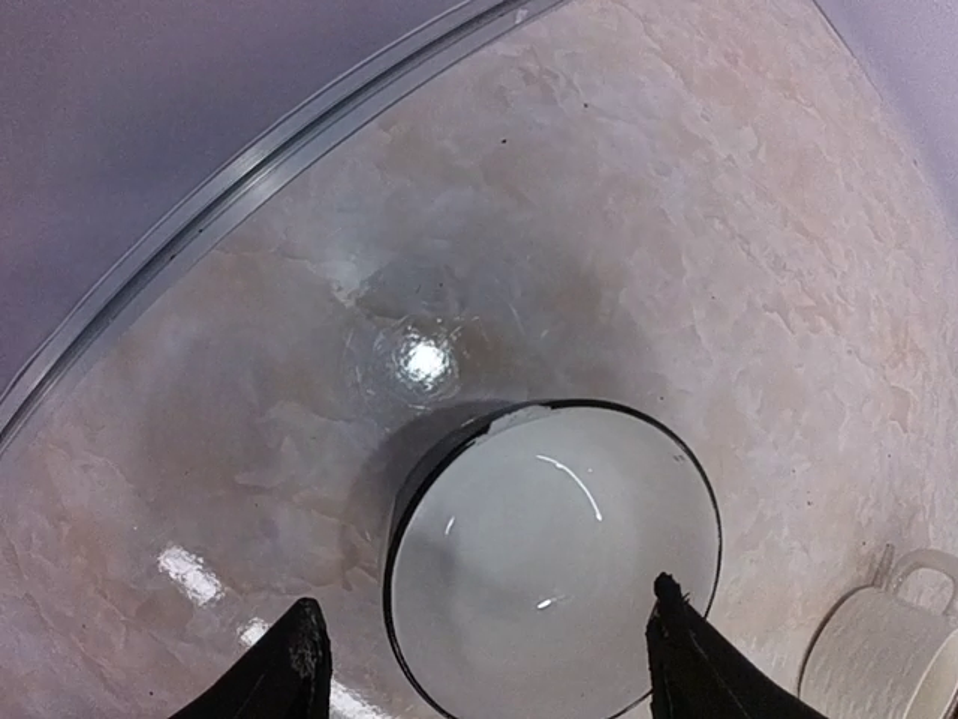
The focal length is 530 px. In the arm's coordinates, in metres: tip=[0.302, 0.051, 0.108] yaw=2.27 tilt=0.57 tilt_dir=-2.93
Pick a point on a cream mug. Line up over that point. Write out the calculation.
Cream mug: pixel (883, 658)
Going straight down, the gripper lands at: (407, 507)
Gap right in the image: about 0.250 m
Gap up in the image: about -0.119 m
Image right, in the arm's axes = (cos(yaw), sin(yaw)) = (cos(2.27), sin(2.27)) = (-0.644, 0.765)
Image up, in the arm's axes = (-sin(yaw), cos(yaw)) = (-0.765, -0.644)
Move = gap right * image right + gap up * image up = 0.250 * (-0.644, 0.765) + (-0.119) * (-0.765, -0.644) = (-0.070, 0.268) m
New position = tip + move = (0.302, 0.051) + (-0.070, 0.268) = (0.232, 0.319) m
Distance to move = sqrt((-0.070)^2 + 0.268^2) = 0.277 m
Lined up to begin with (within 0.02 m)? 0.277 >= 0.02, so no
